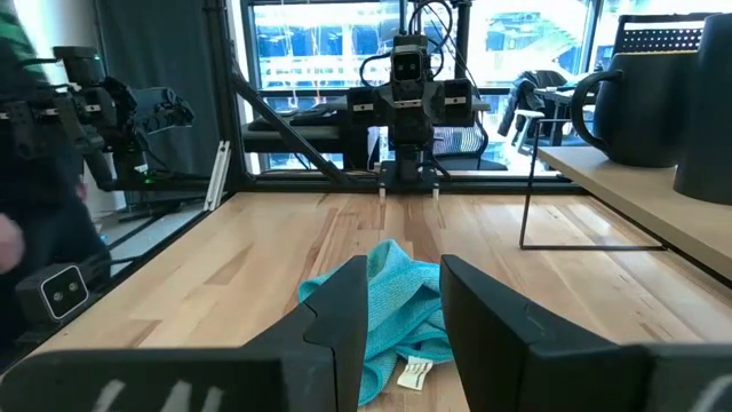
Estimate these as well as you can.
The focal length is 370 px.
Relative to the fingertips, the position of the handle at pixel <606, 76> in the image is higher.
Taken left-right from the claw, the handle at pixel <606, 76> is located 21 cm to the right.
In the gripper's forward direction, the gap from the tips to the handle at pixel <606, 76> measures 28 cm.
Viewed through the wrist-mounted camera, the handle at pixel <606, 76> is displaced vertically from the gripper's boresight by 5 cm up.
